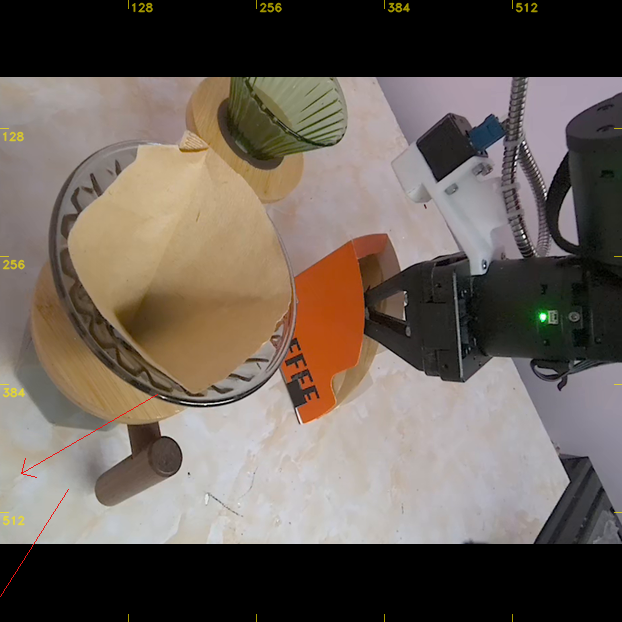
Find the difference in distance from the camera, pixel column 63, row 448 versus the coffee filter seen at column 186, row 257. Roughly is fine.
0.05 metres
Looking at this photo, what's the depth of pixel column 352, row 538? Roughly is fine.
0.40 metres
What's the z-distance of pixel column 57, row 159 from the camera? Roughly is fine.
0.33 metres
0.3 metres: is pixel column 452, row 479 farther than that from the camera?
yes
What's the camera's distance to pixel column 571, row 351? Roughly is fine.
0.27 metres
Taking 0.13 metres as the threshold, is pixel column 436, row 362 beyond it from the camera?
yes
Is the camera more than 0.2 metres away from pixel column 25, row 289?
yes
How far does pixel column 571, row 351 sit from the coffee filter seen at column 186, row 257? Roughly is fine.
0.21 metres
